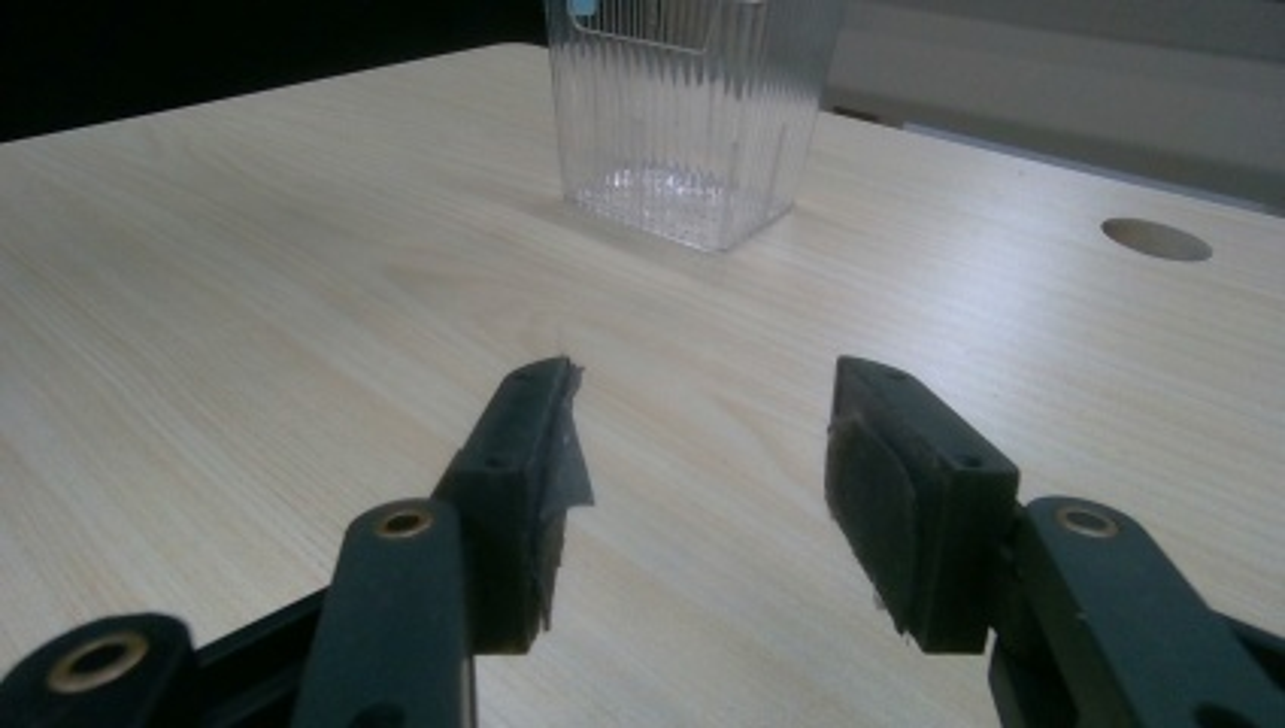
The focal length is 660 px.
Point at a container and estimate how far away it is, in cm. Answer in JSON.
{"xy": [689, 77], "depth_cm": 25.9}
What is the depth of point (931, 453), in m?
0.073
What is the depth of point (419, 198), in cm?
33.4
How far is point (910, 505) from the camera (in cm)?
7.5
